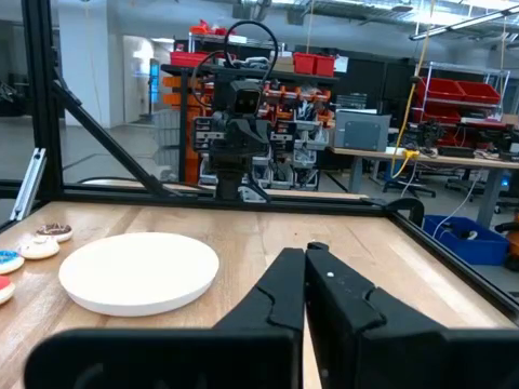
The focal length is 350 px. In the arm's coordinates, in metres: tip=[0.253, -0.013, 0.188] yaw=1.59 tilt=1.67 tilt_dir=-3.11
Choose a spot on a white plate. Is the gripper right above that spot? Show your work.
White plate: at (135, 275)
Going straight down, the gripper lands: below the picture
Gap right in the picture ≈ -0.166 m
Gap up in the picture ≈ 0.301 m
Picture right, in the arm's axes = (cos(yaw), sin(yaw)) = (cos(1.59), sin(1.59)) = (-0.019, 1.000)
Picture up, in the arm's axes = (-sin(yaw), cos(yaw)) = (-1.000, -0.019)
Move = gap right × picture right + gap up × picture up = -0.166 × (-0.019, 1.000) + 0.301 × (-1.000, -0.019) = (-0.298, -0.172) m
New position = tip + move = (0.253, -0.013) + (-0.298, -0.172) = (-0.045, -0.185) m
Distance to move = √((-0.298)² + (-0.172)²) = 0.344 m
Lined up (within 0.02 m)? 0.344 ≥ 0.02, so no
